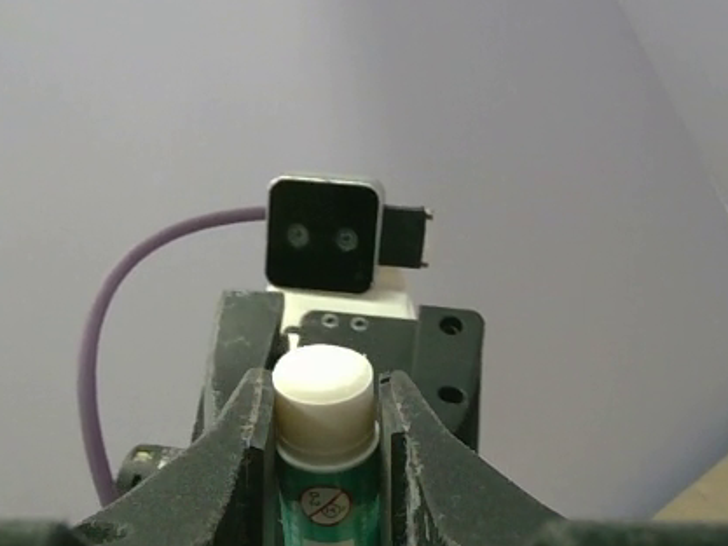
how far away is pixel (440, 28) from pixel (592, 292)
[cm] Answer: around 30.9 centimetres
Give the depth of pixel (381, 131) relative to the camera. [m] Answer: around 0.734 metres
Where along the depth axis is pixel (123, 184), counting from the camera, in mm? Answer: around 681 millimetres
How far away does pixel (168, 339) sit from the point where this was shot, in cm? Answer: around 70.0 centimetres
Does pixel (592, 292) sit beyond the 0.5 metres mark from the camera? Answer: yes
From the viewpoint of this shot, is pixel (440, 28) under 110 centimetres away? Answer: yes
